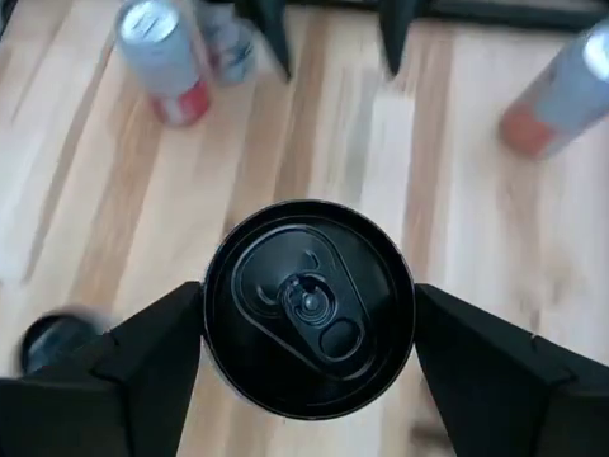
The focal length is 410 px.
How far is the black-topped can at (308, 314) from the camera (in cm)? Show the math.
Real size ≈ 5.4 cm
Endpoints: (308, 201), (308, 418)
Apparent size = 418 − 201 = 217 px
Distance = focal length × real size / apparent size = 410 × 5.4 / 217 = 10.2 cm
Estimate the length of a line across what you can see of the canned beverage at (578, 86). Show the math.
Real size ≈ 6.5 cm
Endpoints: (557, 54), (600, 118)
Apparent size = √((600 − 557)² + (118 − 54)²) = 77 px
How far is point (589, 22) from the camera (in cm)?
44.9
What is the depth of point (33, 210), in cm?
43.3
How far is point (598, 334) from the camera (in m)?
0.368
